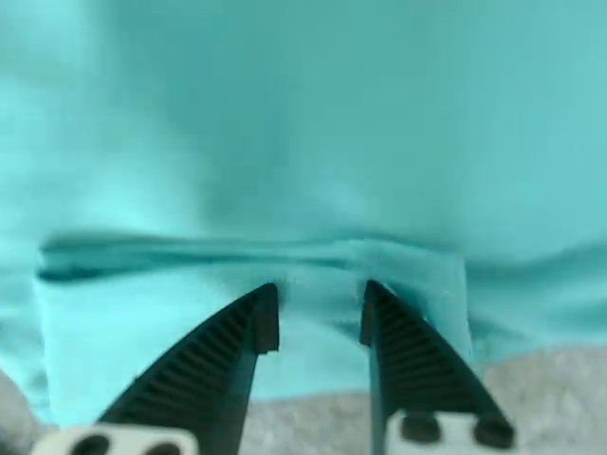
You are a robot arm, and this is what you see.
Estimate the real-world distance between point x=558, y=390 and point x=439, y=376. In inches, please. 4.3in
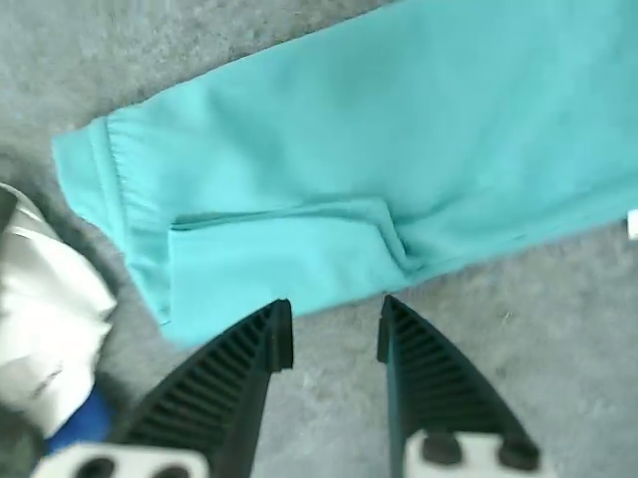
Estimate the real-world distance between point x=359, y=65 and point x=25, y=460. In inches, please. 10.2in
